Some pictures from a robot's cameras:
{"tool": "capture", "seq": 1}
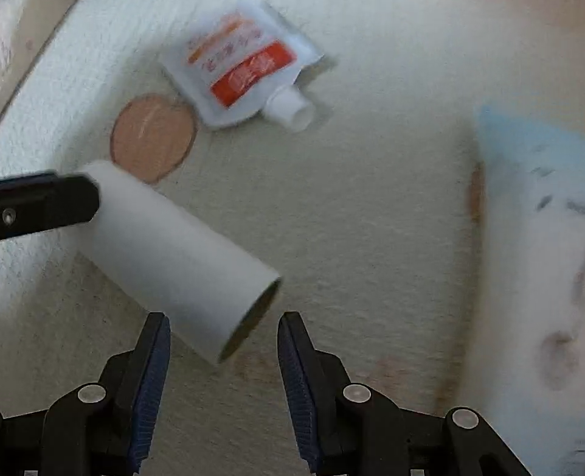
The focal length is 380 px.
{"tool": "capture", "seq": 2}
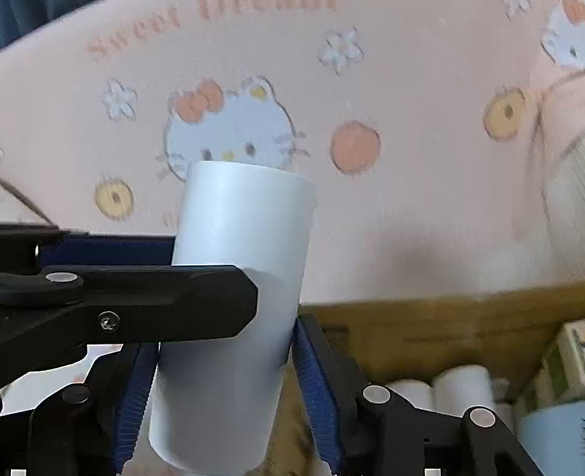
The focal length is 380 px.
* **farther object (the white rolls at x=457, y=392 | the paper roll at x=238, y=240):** the white rolls
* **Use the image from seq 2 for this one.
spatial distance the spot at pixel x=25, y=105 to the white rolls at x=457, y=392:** 66.0 centimetres
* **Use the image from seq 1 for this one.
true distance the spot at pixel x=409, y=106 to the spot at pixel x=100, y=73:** 18.1 centimetres
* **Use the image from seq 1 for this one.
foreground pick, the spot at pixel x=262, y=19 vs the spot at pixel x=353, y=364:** the spot at pixel x=353, y=364
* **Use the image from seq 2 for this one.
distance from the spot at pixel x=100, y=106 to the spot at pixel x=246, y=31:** 22.1 centimetres
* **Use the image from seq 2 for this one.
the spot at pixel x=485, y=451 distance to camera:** 6.1 centimetres
